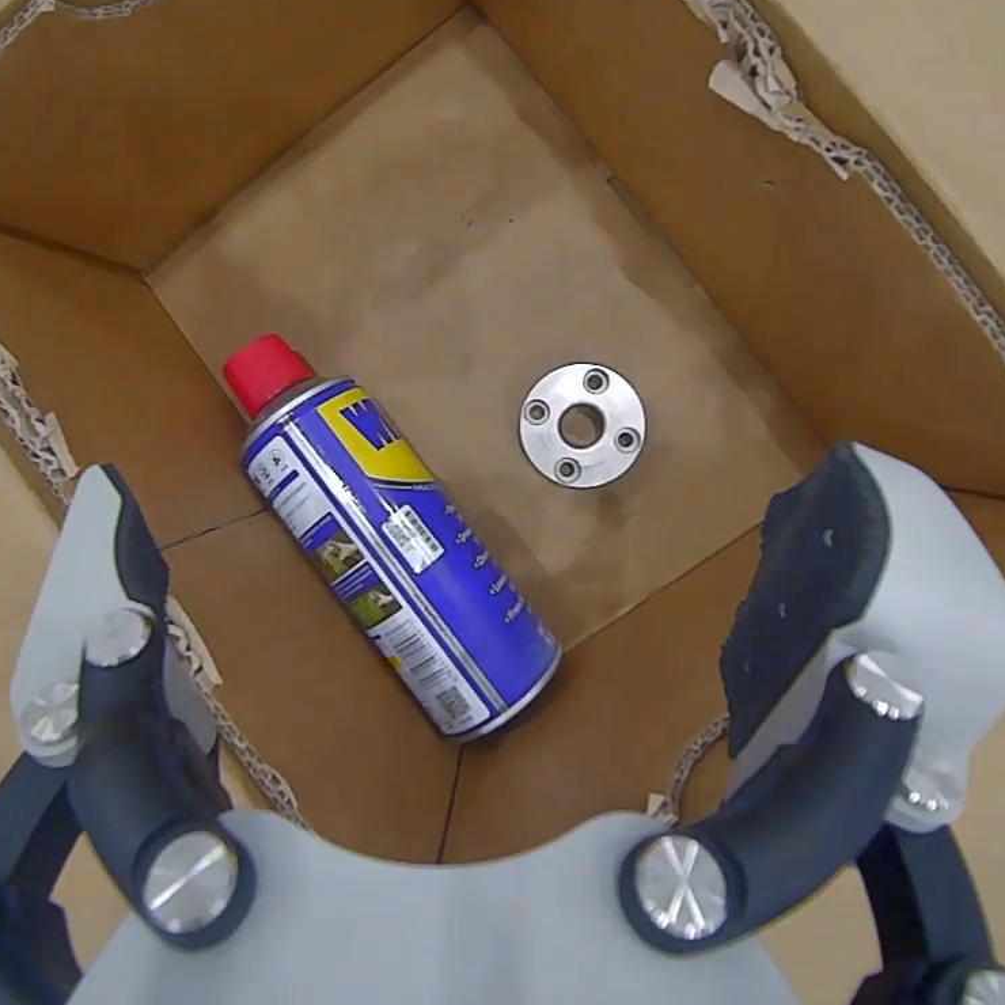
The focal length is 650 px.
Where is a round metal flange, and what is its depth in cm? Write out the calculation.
Position in the image: (580, 418)
Edge pixels: (538, 470), (626, 381)
Span in pixels = sqrt((626 - 538)^2 + (470 - 381)^2) = 125 px
Actual span ≈ 5.6 cm
Distance from the camera = focal length * actual span / span in pixels = 650 * 5.6 / 125 = 29.1 cm
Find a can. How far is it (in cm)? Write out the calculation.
Position in the image: (327, 459)
Edge pixels: (244, 347), (517, 713)
Span in pixels = sqrt((517 - 244)^2 + (713 - 347)^2) = 457 px
Actual span ≈ 19.5 cm
Distance from the camera = focal length * actual span / span in pixels = 650 * 19.5 / 457 = 27.7 cm
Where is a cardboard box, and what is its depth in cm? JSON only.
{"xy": [925, 105], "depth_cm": 14.6}
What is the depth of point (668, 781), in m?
0.182
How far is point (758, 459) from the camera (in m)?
0.307
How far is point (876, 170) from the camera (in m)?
0.155
